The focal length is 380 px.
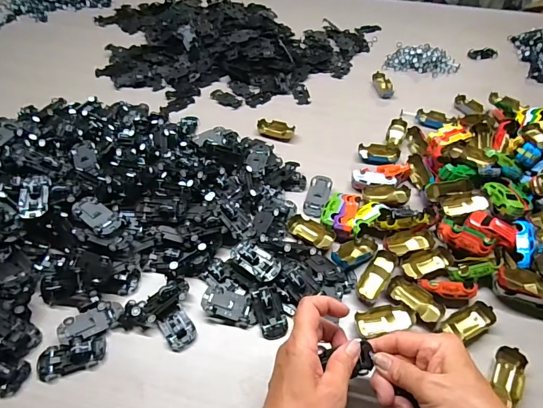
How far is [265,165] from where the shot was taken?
21.62 inches

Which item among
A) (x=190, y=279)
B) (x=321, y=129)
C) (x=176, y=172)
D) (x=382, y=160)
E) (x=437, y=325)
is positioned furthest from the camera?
(x=321, y=129)

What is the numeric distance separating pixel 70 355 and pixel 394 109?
60.6 cm

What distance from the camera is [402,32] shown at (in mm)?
864

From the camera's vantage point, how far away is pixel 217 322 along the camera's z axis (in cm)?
42.7

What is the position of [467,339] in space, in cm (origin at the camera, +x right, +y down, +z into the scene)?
(21.4, 14.8, 40.8)

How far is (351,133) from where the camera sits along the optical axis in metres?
0.635

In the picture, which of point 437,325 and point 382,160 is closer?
point 437,325

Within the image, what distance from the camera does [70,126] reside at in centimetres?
57.5

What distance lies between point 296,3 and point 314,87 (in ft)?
1.157

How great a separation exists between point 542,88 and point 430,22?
30.7 cm

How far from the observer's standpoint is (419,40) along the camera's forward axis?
83.6cm

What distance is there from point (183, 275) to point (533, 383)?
0.391 m

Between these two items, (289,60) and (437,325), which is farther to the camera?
(289,60)

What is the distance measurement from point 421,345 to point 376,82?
0.528 metres

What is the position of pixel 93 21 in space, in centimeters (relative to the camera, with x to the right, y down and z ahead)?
(-43.2, -44.3, 91.7)

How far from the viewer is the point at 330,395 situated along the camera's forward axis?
0.287m

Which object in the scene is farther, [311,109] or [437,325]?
[311,109]

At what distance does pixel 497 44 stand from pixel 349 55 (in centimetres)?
33.4

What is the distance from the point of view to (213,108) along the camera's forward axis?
68.4cm

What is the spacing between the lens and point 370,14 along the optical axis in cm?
92.6

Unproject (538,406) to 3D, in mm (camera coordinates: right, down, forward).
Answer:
(263, 199, 367)

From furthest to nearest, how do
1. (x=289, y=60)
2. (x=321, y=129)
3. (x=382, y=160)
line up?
(x=289, y=60) → (x=321, y=129) → (x=382, y=160)
